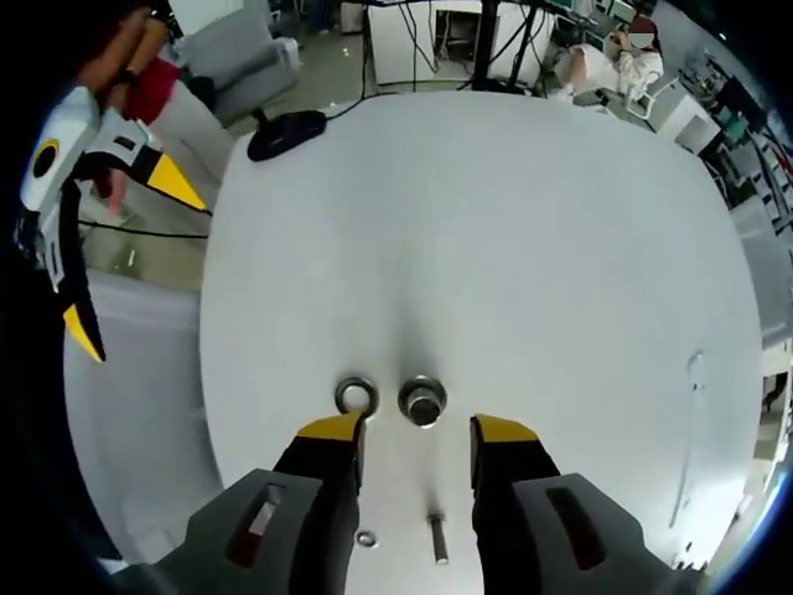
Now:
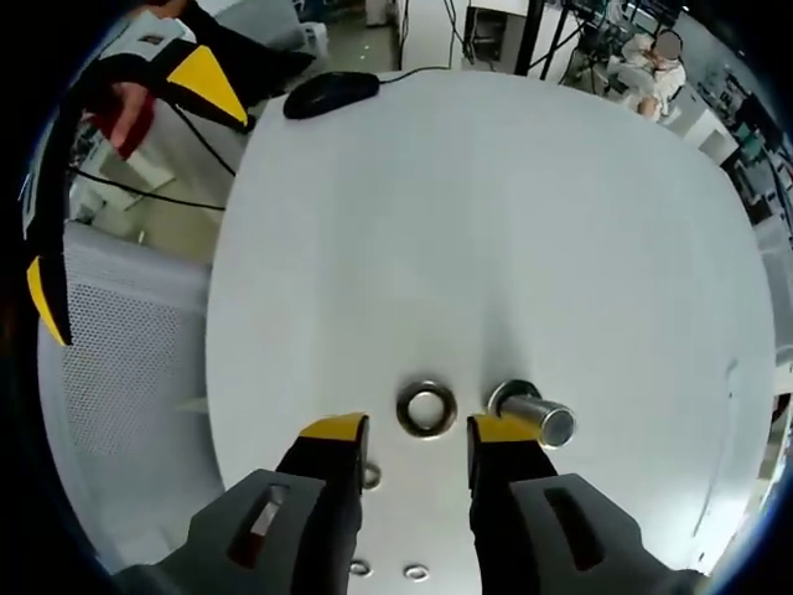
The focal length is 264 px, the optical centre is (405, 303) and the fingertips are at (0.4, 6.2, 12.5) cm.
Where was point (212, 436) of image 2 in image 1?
[210, 440]
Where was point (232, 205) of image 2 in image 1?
[211, 243]
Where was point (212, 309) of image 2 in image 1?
[203, 328]
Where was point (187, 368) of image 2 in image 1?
[185, 380]
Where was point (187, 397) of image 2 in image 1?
[187, 406]
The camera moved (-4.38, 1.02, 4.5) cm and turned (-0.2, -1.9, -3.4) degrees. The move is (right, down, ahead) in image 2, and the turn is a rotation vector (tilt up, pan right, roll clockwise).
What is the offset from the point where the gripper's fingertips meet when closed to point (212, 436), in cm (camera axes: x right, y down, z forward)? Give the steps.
Match in image 1: (210, 440)
Lens distortion: too large to triangulate
Depth ≈ 15.2 cm
Right of the camera ≈ -15.9 cm
Down from the camera ≈ 11.0 cm
From the fingertips = (right, down, depth) - fingertips = (-15.9, 11.0, 15.2) - (0.4, 6.2, 12.5) = (-16.3, 4.8, 2.7) cm
Would the fingertips close on that exact spot? no
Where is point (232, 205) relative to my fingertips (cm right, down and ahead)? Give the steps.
Match in image 1: (211, 243)
Lens distortion: too large to triangulate
Depth ≈ 19.7 cm
Right of the camera ≈ -16.4 cm
Down from the camera ≈ -9.3 cm
From the fingertips = (right, down, depth) - fingertips = (-16.4, -9.3, 19.7) - (0.4, 6.2, 12.5) = (-16.8, -15.5, 7.2) cm
Would the fingertips close on that exact spot? no
